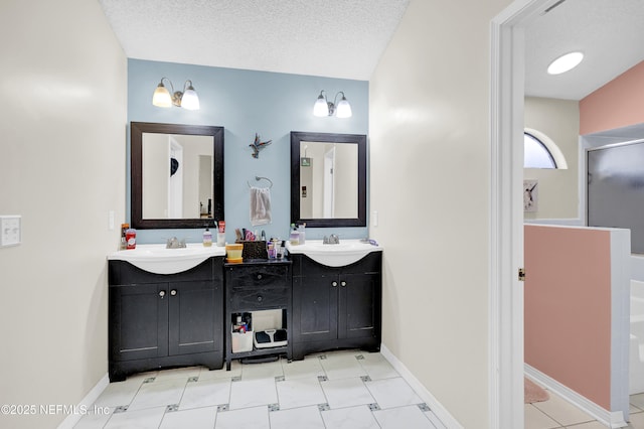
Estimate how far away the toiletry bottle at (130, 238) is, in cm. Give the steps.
Edge pixels: (130, 228), (130, 249)
Physical span ≈ 16.4 cm
Apparent span = 249 - 228 = 21 px
Focal length ≈ 310 px
Depth = focal length × physical span / apparent span = 310 × 16.4 / 21 = 242.1 cm
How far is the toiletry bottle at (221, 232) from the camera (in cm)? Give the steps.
Edge pixels: (221, 220), (221, 246)
Physical span ≈ 22.5 cm
Apparent span = 246 - 220 = 26 px
Depth = focal length × physical span / apparent span = 310 × 22.5 / 26 = 268.3 cm
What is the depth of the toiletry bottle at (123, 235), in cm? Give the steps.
Edge pixels: (125, 222), (124, 249)
Physical span ≈ 21.1 cm
Apparent span = √((125 - 124)² + (249 - 222)²) = 27 px
Depth = focal length × physical span / apparent span = 310 × 21.1 / 27 = 242.3 cm
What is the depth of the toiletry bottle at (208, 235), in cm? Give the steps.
Edge pixels: (207, 226), (207, 247)
Physical span ≈ 17.3 cm
Apparent span = 247 - 226 = 21 px
Depth = focal length × physical span / apparent span = 310 × 17.3 / 21 = 255.4 cm
